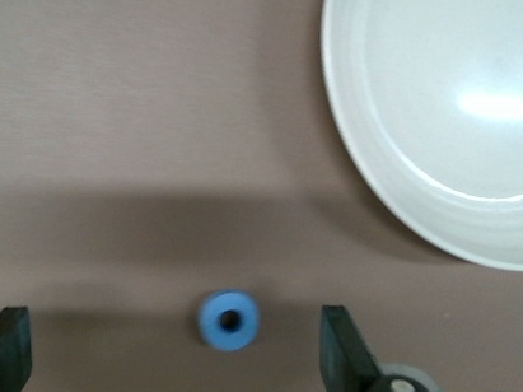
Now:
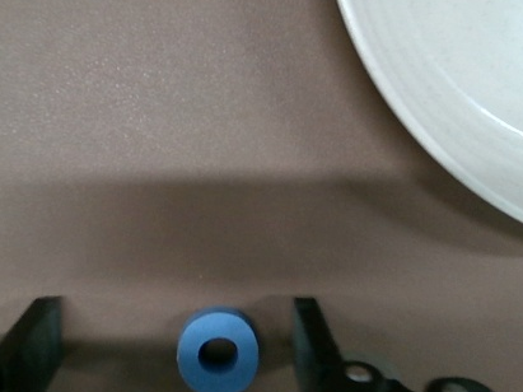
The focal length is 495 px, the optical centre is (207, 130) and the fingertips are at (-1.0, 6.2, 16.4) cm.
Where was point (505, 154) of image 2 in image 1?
[424, 196]
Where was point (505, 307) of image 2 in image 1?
[416, 296]
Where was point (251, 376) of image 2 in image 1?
[252, 334]
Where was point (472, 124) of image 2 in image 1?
[404, 173]
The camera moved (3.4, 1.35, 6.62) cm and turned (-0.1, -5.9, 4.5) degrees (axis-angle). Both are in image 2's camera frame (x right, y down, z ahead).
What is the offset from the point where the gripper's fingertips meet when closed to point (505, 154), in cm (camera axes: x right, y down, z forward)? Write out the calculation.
Match in image 1: (424, 196)
Lens distortion: small
Corrected for the turn = (424, 196) rotated by (0.1, 5.9, -4.5) degrees = (493, 178)
Parallax in y = 178 - 154 = 24 px
Pixels from centre = 178 - 130 = 48 px
Depth = (focal length * move down - pixels from centre * move ahead) / parallax = (495 * 1.35 - 48 * 6.62) / 24 = (668.25 - 317.76) / 24 = 350.49 / 24 = 14.6 cm
Right of the camera = (x - centre x) * depth / focal length = (505 - 207) * 14.6 / 495 = 8.8 cm
Down from the camera = (y - centre y) * depth / focal length = (154 - 130) * 14.6 / 495 = 0.7 cm
Offset = (right, down, depth) - fingertips = (8.8, 0.7, 14.6) - (-1.0, 6.2, 16.4) = (9.8, -5.5, -1.8) cm
Is that point where the fingertips would close? no
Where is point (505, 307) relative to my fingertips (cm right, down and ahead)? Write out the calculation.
Match in image 1: (416, 296)
Lens distortion: small
Corrected for the turn = (416, 296) rotated by (0.1, 5.9, -4.5) degrees = (492, 284)
Parallax in y = 284 - 307 = -23 px
Pixels from centre = 284 - 130 = 154 px
Depth = (focal length * move down - pixels from centre * move ahead) / parallax = (495 * 1.35 - 154 * 6.62) / (-23) = (668.25 - 1019.48) / (-23) = -351.23 / (-23) = 15.3 cm
Right of the camera = (x - centre x) * depth / focal length = (505 - 207) * 15.3 / 495 = 9.2 cm
Down from the camera = (y - centre y) * depth / focal length = (307 - 130) * 15.3 / 495 = 5.5 cm
Offset = (right, down, depth) - fingertips = (9.2, 5.5, 15.3) - (-1.0, 6.2, 16.4) = (10.2, -0.7, -1.1) cm
Is that point where the fingertips would close? no
